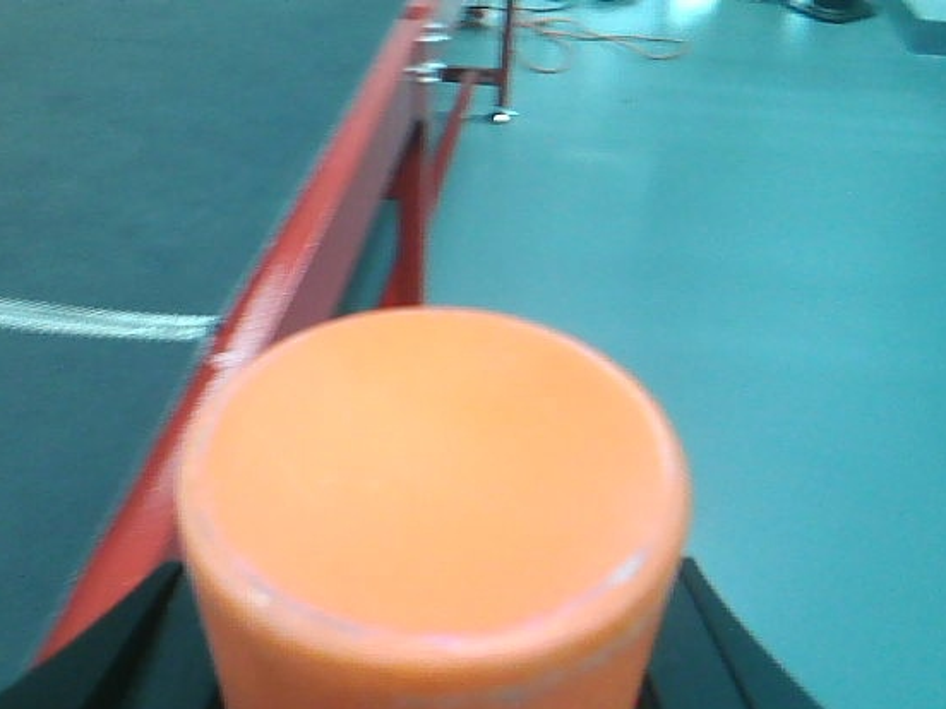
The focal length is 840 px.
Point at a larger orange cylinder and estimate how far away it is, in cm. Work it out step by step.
Location: (431, 497)
Opposite edges: (185, 564), (677, 564)
Apparent size = 677 - 185 = 492 px
Real size: about 4.4 cm
Depth = focal length * real size / apparent size = 840 * 4.4 / 492 = 7.5 cm
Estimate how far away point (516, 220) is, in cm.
215.5
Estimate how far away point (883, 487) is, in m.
1.52
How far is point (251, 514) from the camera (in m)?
0.08
